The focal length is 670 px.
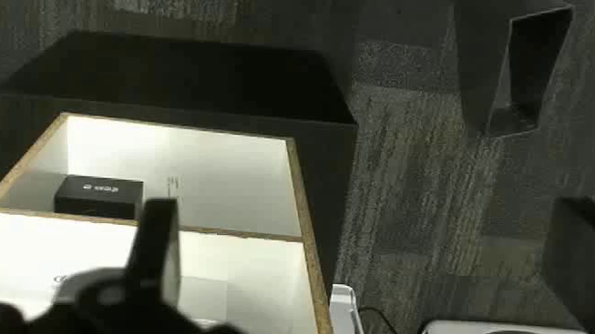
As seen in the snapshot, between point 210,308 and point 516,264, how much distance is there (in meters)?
0.86

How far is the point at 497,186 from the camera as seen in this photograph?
118.5 centimetres

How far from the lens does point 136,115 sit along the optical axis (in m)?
0.72

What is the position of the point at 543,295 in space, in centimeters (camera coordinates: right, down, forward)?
(46.2, 24.4, 127.9)

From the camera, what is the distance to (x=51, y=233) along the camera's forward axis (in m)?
0.50

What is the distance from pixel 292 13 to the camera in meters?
1.04

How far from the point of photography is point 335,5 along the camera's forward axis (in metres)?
1.05

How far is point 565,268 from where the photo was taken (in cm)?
15.9

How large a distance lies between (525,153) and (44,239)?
88.7 centimetres

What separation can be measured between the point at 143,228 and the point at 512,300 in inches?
48.77

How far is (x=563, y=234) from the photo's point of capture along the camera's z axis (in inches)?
6.33

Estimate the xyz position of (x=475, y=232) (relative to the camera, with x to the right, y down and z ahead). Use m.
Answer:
(0.318, 0.119, 1.219)

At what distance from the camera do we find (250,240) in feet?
1.69

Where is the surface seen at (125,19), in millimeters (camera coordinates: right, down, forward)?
(-266, -227, 1030)

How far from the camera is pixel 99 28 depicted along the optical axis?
1.03 metres
